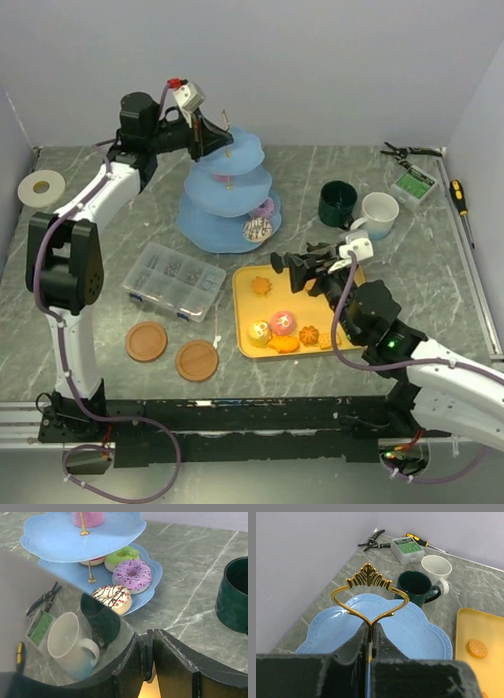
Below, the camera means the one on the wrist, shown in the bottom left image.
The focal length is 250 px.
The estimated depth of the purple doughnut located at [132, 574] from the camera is 42.9 centimetres.
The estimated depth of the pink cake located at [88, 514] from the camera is 40.3 centimetres.
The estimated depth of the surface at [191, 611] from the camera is 42.8 centimetres.
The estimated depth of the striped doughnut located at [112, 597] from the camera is 37.7 centimetres.
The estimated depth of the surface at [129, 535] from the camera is 37.2 centimetres.
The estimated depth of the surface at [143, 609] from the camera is 43.9 centimetres.
